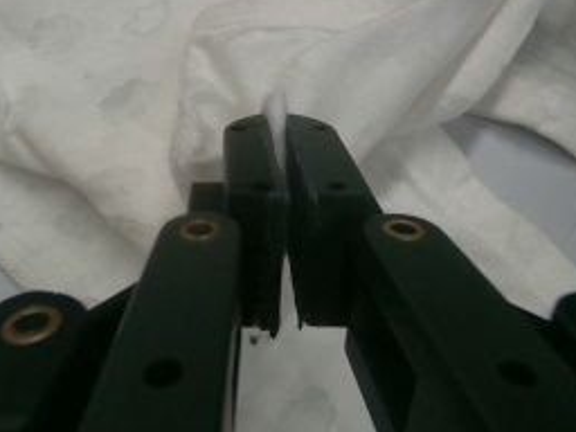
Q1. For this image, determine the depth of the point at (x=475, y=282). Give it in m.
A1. Roughly 0.070 m.

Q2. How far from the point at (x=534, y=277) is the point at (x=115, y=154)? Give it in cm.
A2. Roughly 13.6 cm.

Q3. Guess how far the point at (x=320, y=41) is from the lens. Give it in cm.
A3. Roughly 12.5 cm.

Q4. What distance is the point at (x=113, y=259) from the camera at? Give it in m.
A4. Roughly 0.142 m.

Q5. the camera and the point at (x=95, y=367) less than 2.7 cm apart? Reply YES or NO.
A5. NO.

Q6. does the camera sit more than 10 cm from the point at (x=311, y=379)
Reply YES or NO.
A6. YES.

